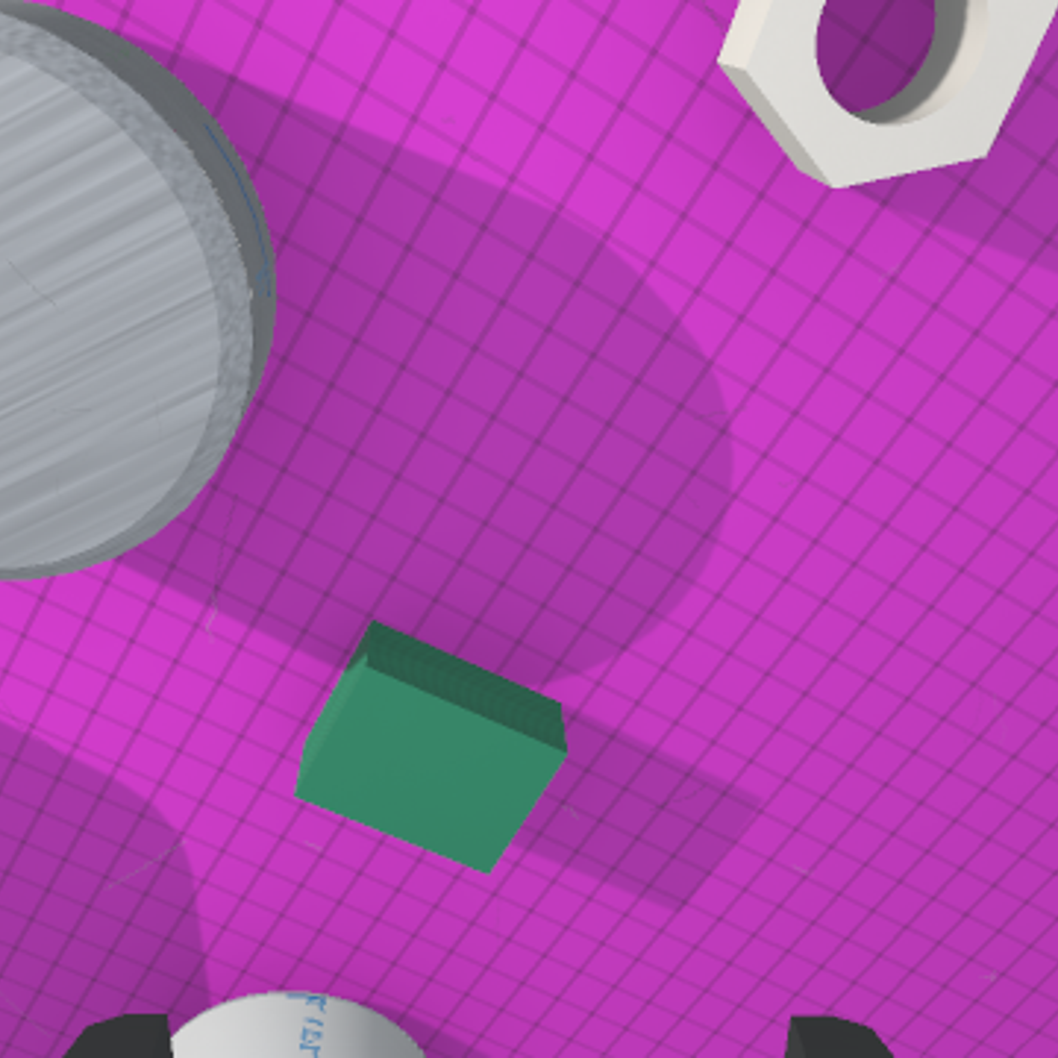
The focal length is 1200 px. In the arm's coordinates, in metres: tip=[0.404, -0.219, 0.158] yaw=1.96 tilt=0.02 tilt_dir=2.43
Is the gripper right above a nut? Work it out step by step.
Nut: pixel (903, 124)
Spot straight below the gripper: (464, 469)
Offset right in the picture ≈ 0.064 m
Offset up in the picture ≈ 0.060 m
Picture right, in the arm's axes = (cos(yaw), sin(yaw)) = (cos(1.96), sin(1.96)) = (-0.379, 0.925)
Picture up, in the arm's axes = (-sin(yaw), cos(yaw)) = (-0.925, -0.379)
Move = offset right * picture right + offset up * picture up = 0.064 * (-0.379, 0.925) + 0.060 * (-0.925, -0.379) = (-0.080, 0.036) m
Goal = tip + move = (0.404, -0.219) + (-0.080, 0.036) = (0.324, -0.183) m
Distance to move = sqrt((-0.080)^2 + 0.036^2) = 0.088 m
Lined up (within 0.02 m)? 0.088 >= 0.02, so no
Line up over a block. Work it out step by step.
Block: pixel (430, 747)
Spot straight below the gripper: (464, 469)
Offset right in the picture ≈ -0.007 m
Offset up in the picture ≈ -0.048 m
Picture right, in the arm's axes = (cos(yaw), sin(yaw)) = (cos(1.96), sin(1.96)) = (-0.379, 0.925)
Picture up, in the arm's axes = (-sin(yaw), cos(yaw)) = (-0.925, -0.379)
Move = offset right * picture right + offset up * picture up = -0.007 * (-0.379, 0.925) + (-0.048) * (-0.925, -0.379) = (0.047, 0.012) m
Goal = tip + move = (0.404, -0.219) + (0.047, 0.012) = (0.451, -0.207) m
Distance to move = sqrt(0.047^2 + 0.012^2) = 0.049 m
Already lined up (within 0.02 m)? 0.049 >= 0.02, so no
